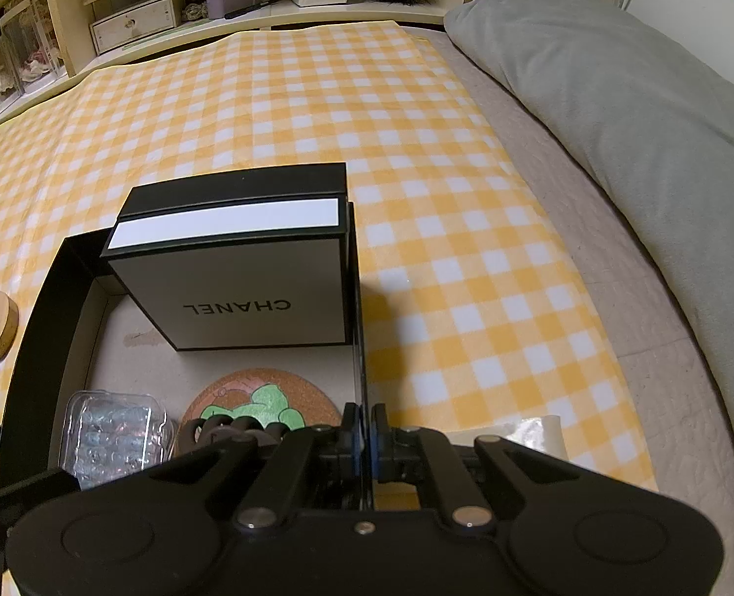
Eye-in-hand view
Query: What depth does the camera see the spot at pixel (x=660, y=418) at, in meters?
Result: ~0.20 metres
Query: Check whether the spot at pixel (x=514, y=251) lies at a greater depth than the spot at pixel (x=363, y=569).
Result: Yes
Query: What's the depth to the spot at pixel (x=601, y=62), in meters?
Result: ~0.29 metres
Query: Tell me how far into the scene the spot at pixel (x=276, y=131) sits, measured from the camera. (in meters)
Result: ~0.33 metres
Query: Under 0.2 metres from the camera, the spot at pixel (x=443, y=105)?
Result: No
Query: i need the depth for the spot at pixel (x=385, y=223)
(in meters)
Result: ~0.27 metres
